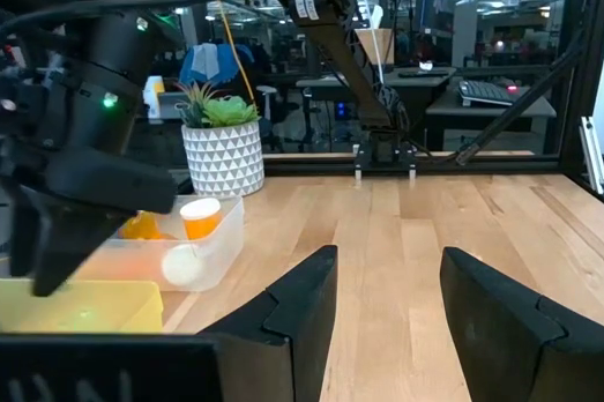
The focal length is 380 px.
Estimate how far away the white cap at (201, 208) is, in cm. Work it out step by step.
Actual size: about 4.5 cm
Opposite edges: (180, 214), (219, 204)
Size in the image = sqrt((219 - 180)^2 + (214 - 204)^2) = 40 px
Depth = focal length * actual size / size in the image = 380 * 4.5 / 40 = 42.8 cm
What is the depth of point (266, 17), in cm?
311.7
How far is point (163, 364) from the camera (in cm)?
3.5
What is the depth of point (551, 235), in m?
0.507
